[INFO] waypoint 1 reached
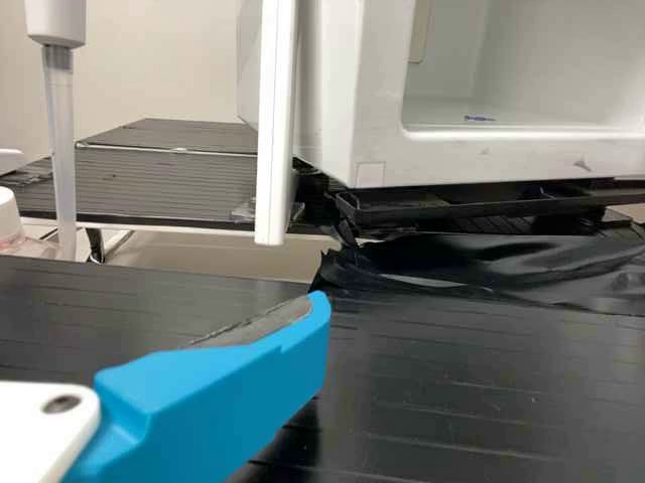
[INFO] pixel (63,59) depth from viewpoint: 276 mm
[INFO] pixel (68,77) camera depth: 281 mm
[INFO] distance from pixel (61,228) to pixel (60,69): 100 mm
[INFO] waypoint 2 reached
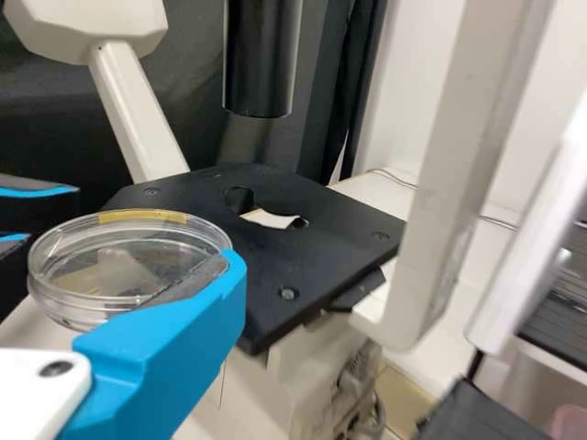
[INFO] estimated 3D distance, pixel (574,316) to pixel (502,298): 90 mm
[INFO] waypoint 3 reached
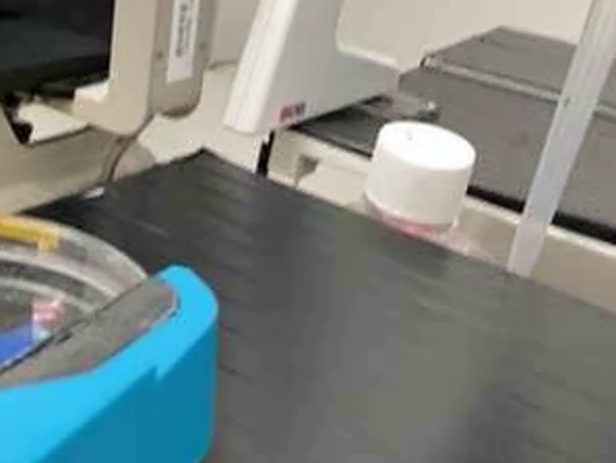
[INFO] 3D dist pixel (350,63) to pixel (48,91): 147 mm
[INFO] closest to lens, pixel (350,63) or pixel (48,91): pixel (48,91)
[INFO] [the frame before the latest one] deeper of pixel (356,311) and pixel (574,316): pixel (574,316)
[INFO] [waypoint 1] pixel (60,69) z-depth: 276 mm
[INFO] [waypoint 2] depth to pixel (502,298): 231 mm
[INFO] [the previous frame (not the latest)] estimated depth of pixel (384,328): 235 mm
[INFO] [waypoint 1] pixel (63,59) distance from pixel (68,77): 11 mm
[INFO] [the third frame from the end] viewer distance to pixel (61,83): 277 mm
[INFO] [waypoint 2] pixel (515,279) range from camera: 227 mm
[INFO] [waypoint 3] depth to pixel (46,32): 417 mm
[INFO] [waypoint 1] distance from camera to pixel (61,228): 302 mm
